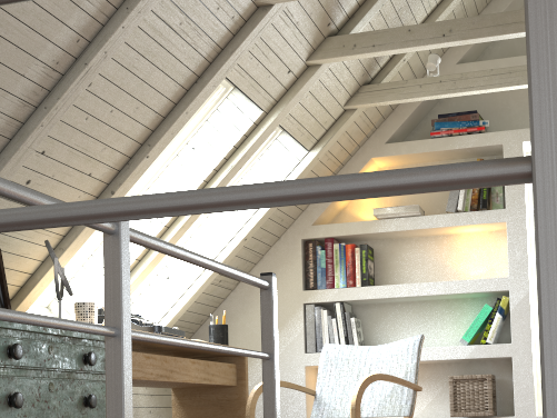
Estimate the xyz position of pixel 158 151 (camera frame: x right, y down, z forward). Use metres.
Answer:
(-0.42, -0.20, 3.54)

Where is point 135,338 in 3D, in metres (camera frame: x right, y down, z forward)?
(-0.24, 0.22, 1.63)

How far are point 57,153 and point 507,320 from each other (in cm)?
258

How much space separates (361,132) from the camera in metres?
4.91

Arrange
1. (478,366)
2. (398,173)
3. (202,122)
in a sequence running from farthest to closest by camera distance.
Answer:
(478,366) > (202,122) > (398,173)

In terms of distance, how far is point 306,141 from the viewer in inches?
177

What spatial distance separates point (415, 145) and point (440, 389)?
1.23m

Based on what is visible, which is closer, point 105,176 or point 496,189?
point 105,176

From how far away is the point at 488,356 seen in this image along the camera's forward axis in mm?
4632

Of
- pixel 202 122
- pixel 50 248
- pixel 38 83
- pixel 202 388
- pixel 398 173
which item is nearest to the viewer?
pixel 398 173

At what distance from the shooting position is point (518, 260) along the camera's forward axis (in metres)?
4.68

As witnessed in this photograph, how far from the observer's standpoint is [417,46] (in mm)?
3845

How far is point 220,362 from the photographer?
4.32 metres

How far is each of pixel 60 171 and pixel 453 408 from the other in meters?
2.31

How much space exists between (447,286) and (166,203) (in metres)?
4.22

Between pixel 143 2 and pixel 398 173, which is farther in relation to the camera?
pixel 143 2

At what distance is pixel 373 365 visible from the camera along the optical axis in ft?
12.8

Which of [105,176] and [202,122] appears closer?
[105,176]

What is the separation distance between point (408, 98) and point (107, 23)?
1.86 metres

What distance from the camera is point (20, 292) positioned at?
3.55 meters

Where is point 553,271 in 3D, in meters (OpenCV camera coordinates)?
(0.16, 0.04, 0.56)

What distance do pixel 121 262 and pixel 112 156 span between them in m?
1.88

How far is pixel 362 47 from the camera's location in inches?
154
